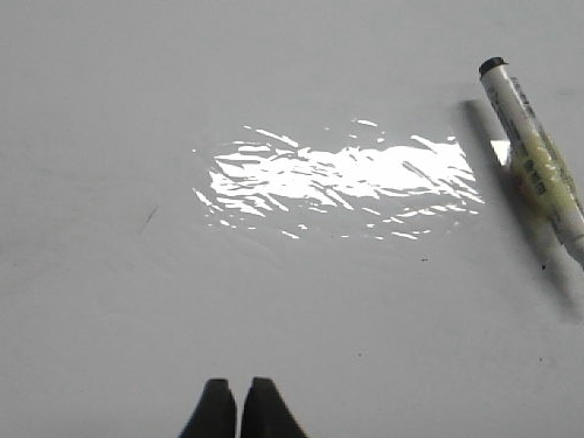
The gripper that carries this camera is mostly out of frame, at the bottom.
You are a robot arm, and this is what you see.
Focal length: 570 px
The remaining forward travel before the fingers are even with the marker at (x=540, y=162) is 0.189 meters.
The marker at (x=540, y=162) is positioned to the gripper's right.
